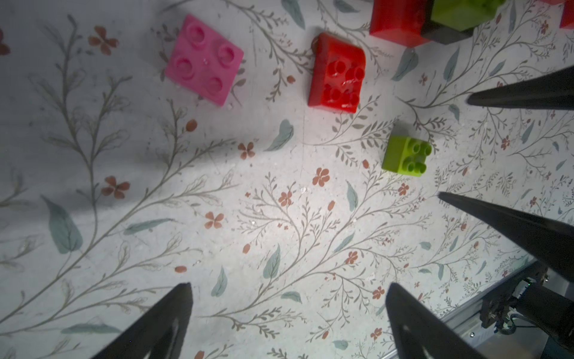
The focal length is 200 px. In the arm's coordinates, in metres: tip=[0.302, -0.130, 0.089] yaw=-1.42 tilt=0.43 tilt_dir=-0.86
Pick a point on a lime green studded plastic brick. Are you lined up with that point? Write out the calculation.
Lime green studded plastic brick: pixel (407, 153)
Going straight down, the gripper lands at: (253, 224)
Gap right in the picture ≈ 0.136 m
Gap up in the picture ≈ 0.049 m
Picture right, in the arm's axes = (cos(yaw), sin(yaw)) = (cos(-1.42), sin(-1.42)) = (0.150, -0.989)
Picture up, in the arm's axes = (-sin(yaw), cos(yaw)) = (0.989, 0.150)
Move = gap right × picture right + gap up × picture up = 0.136 × (0.150, -0.989) + 0.049 × (0.989, 0.150) = (0.069, -0.127) m
Goal = tip + move = (0.302, -0.130) + (0.069, -0.127) = (0.371, -0.257) m
Distance to move = √(0.069² + (-0.127)²) = 0.145 m
Lined up (within 0.02 m)? 0.145 ≥ 0.02, so no
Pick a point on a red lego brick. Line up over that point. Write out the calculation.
Red lego brick: pixel (339, 59)
Going straight down, the gripper lands at: (253, 224)
Gap right in the picture ≈ 0.060 m
Gap up in the picture ≈ 0.112 m
Picture right, in the arm's axes = (cos(yaw), sin(yaw)) = (cos(-1.42), sin(-1.42)) = (0.150, -0.989)
Picture up, in the arm's axes = (-sin(yaw), cos(yaw)) = (0.989, 0.150)
Move = gap right × picture right + gap up × picture up = 0.060 × (0.150, -0.989) + 0.112 × (0.989, 0.150) = (0.120, -0.043) m
Goal = tip + move = (0.302, -0.130) + (0.120, -0.043) = (0.422, -0.173) m
Distance to move = √(0.120² + (-0.043)²) = 0.127 m
Lined up before the move (within 0.02 m)? 0.127 ≥ 0.02, so no
